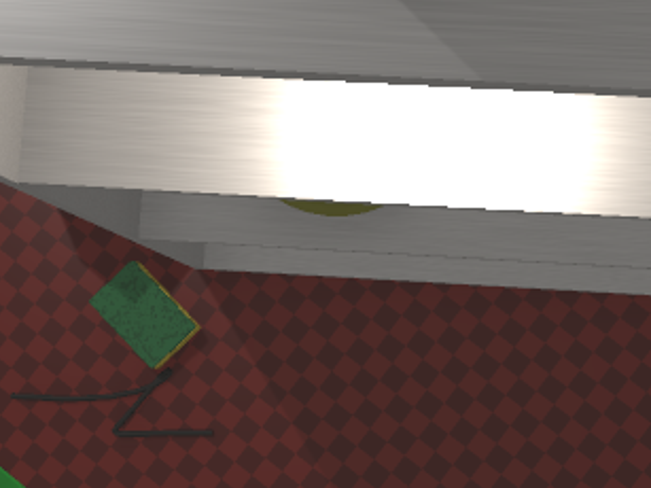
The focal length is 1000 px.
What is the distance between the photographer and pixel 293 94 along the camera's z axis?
0.50 m

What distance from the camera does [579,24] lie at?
10.89 inches

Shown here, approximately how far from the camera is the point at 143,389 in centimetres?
93.0

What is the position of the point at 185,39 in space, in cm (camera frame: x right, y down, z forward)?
(-3.9, -5.7, 28.7)

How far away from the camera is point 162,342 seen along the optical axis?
0.91 m

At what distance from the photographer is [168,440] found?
0.93 meters

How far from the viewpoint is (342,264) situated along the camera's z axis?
3.033 feet

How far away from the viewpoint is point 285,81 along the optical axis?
0.51 meters

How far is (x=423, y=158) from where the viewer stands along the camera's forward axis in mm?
494

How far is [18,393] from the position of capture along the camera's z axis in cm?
94.2
